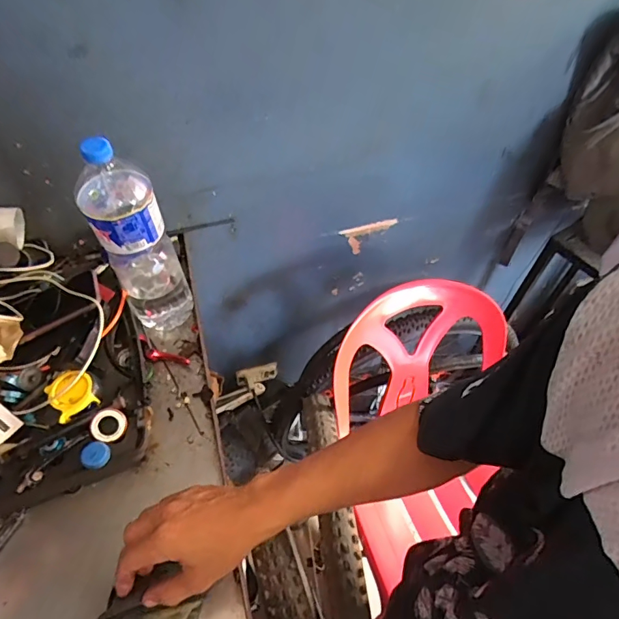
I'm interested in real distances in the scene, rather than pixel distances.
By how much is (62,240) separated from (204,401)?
15.31 inches

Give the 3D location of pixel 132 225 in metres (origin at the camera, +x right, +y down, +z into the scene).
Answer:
(-0.209, -0.100, 0.532)

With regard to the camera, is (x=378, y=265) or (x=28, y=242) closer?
(x=28, y=242)

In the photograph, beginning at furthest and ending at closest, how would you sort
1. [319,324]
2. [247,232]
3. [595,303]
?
[319,324] → [247,232] → [595,303]

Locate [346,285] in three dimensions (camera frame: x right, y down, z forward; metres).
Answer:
(0.092, -0.058, 1.101)

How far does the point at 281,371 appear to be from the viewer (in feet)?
4.31

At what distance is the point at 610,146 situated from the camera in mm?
848

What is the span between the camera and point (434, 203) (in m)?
0.98

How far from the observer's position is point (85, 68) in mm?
594

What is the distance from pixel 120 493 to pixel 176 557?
188mm

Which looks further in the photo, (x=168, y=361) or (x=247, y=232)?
(x=247, y=232)

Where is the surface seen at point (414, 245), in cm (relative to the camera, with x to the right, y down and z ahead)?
(25.1, -15.2, 107.9)

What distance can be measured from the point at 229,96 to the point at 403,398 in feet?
2.29

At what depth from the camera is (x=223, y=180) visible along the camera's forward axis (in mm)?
835

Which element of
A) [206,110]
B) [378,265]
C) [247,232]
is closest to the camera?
[206,110]

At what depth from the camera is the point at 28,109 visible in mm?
602

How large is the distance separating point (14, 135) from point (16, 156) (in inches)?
1.30

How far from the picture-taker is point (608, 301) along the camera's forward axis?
22.2cm

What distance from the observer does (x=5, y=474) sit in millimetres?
528

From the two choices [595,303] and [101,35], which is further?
[101,35]

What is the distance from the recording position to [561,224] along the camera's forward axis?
113.9 cm

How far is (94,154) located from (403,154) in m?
0.53

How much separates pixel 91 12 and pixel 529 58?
65.4 cm
